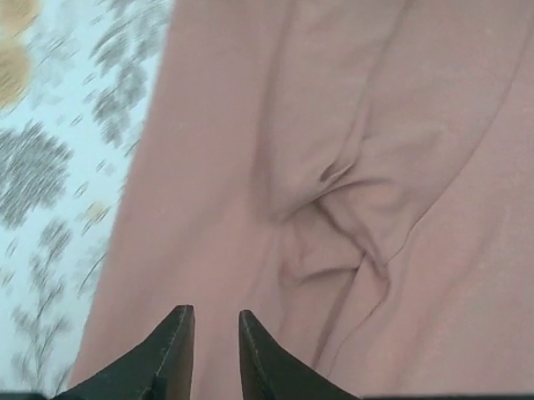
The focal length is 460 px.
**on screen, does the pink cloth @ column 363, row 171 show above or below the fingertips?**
above

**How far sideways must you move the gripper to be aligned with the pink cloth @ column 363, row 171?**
right 7.7 centimeters

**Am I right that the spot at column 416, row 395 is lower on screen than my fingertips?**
yes

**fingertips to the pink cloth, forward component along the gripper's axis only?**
10.7 centimeters

